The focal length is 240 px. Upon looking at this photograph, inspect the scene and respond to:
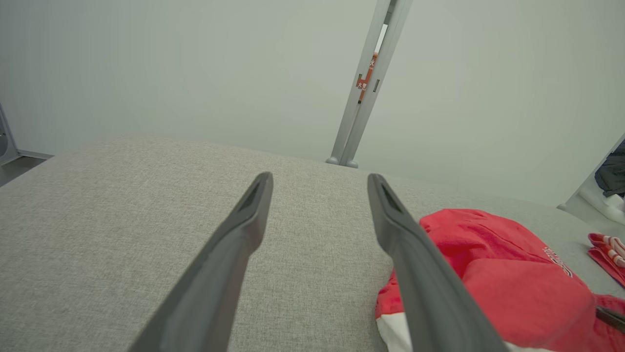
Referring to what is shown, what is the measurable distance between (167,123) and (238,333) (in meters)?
0.67

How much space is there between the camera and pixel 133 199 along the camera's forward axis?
258 millimetres

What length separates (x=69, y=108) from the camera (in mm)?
643

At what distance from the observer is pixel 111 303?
0.17 metres

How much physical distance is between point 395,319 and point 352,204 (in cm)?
17.6

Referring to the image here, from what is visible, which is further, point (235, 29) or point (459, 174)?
point (459, 174)

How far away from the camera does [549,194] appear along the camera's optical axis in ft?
2.95

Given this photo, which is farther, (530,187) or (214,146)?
(530,187)

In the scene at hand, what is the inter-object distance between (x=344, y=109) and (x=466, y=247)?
53.0cm

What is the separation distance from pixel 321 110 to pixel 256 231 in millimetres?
637

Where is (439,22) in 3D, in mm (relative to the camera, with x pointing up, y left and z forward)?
(367, -322, 590)

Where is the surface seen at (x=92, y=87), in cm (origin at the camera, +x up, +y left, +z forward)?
(21.8, 59.4, 62.0)

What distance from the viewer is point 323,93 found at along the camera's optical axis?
0.66 meters

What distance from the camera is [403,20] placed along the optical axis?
1.920ft

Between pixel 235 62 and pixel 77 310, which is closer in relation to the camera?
pixel 77 310

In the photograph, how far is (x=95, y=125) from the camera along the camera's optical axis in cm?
67.2

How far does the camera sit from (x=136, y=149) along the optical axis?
1.142ft
